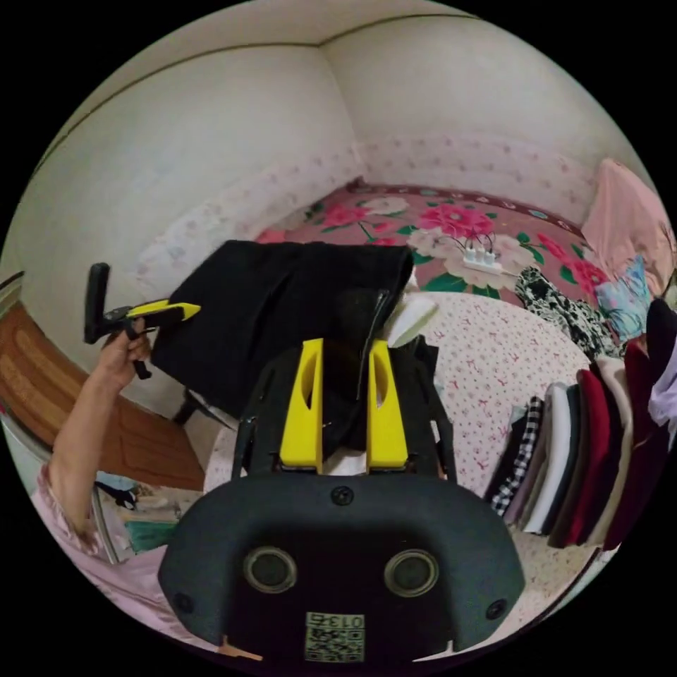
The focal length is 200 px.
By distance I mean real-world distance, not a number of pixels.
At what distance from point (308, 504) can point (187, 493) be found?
6.030 ft

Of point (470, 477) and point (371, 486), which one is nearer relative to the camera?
point (371, 486)

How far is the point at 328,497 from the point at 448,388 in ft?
1.889

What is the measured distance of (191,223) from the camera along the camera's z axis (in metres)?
1.377

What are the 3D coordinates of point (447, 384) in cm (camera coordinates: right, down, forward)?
(32.4, 11.7, 51.9)

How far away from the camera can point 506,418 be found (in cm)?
39.7

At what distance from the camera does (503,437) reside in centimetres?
38.3

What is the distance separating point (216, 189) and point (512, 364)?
2.517 m

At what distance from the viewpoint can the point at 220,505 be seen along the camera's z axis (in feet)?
0.132

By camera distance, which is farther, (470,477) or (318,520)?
(470,477)

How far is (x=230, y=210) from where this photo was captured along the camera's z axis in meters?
1.573

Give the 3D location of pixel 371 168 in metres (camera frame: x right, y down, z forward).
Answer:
(0.519, -2.554, 2.174)

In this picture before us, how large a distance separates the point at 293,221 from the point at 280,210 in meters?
0.220

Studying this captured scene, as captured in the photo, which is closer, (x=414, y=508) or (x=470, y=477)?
(x=414, y=508)

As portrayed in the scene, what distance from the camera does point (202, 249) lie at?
1.569m

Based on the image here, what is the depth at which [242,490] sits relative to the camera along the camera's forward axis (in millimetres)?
45

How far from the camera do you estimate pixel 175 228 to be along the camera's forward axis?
50.63 inches

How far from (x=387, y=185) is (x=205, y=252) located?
2570mm

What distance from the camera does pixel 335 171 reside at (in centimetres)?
212.3

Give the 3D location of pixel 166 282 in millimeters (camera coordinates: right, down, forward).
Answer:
(-1662, -604, 1452)

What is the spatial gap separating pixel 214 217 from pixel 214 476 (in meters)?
2.119
